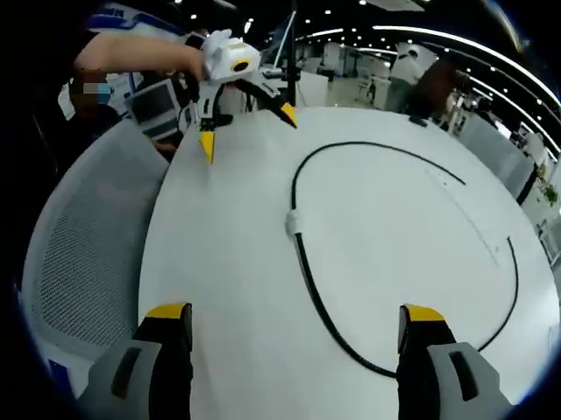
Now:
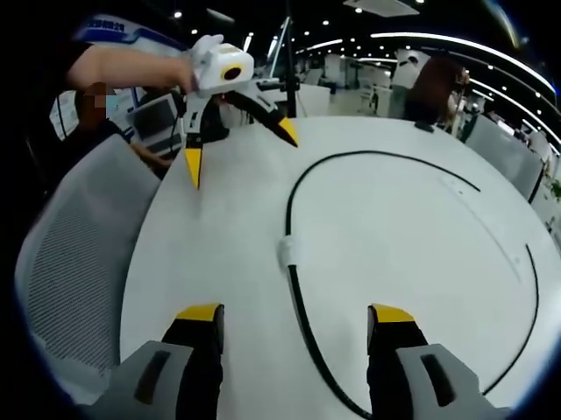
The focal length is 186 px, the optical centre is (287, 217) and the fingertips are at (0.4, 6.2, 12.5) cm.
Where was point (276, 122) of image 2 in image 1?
[278, 106]
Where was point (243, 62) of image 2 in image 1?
[251, 57]
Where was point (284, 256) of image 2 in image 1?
[291, 225]
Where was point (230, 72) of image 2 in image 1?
[239, 65]
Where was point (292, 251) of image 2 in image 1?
[298, 222]
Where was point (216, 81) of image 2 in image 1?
[227, 73]
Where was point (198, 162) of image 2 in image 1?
[212, 143]
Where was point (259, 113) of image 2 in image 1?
[264, 97]
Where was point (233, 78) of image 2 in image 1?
[241, 69]
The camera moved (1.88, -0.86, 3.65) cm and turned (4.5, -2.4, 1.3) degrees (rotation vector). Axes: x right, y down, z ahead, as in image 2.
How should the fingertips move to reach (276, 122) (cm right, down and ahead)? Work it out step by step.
Same point in image 1: (278, 106)
Lens distortion: too large to triangulate
Estimated depth ≈ 24.7 cm
Right of the camera ≈ -1.6 cm
Down from the camera ≈ -14.1 cm
Offset = (right, down, depth) − fingertips = (-1.6, -14.1, 24.7) − (0.4, 6.2, 12.5) = (-2.0, -20.3, 12.2) cm
Between the fingers? no
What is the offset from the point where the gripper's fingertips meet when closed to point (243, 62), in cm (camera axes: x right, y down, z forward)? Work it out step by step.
Same point in image 1: (251, 57)
Lens distortion: too large to triangulate
Estimated depth ≈ 16.1 cm
Right of the camera ≈ -5.3 cm
Down from the camera ≈ -18.8 cm
Offset = (right, down, depth) − fingertips = (-5.3, -18.8, 16.1) − (0.4, 6.2, 12.5) = (-5.7, -25.0, 3.6) cm
Between the fingers? no
